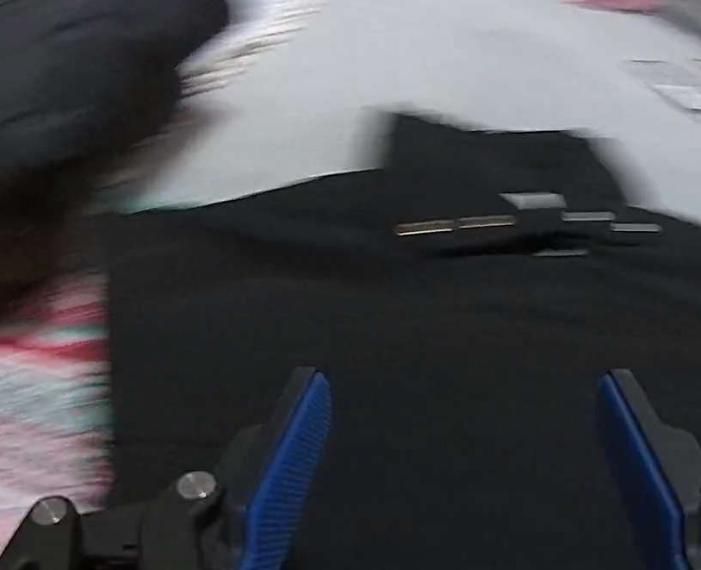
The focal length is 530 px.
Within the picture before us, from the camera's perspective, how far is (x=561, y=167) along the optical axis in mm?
430

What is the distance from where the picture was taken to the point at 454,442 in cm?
23.1

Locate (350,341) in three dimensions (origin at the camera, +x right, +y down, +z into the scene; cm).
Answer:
(0.0, 2.8, 26.4)

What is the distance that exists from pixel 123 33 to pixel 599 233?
1.186ft

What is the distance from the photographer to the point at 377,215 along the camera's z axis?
341mm

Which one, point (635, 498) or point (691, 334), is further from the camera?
point (691, 334)

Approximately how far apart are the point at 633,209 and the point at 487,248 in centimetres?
16.5

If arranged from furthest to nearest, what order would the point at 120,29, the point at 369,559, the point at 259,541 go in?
the point at 120,29
the point at 369,559
the point at 259,541

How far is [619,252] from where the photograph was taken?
1.172 ft

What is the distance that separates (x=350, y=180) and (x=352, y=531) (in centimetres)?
23.9

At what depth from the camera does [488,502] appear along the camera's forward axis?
0.212 m

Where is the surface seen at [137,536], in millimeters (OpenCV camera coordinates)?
(-37, 40, 74)

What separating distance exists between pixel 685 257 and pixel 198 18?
42.1cm

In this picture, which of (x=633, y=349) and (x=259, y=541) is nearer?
(x=259, y=541)

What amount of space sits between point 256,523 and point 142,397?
0.171 m

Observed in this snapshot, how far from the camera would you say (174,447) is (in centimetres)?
20.8

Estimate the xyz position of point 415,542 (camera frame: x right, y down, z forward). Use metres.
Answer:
(0.022, 0.106, 0.197)

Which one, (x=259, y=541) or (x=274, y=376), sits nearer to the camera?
(x=259, y=541)

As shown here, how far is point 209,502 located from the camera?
0.076m

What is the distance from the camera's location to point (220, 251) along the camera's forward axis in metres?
0.294

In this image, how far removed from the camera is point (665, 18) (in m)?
1.297

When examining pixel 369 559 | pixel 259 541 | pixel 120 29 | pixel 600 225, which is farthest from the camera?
pixel 600 225

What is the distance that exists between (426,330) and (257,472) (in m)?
0.199
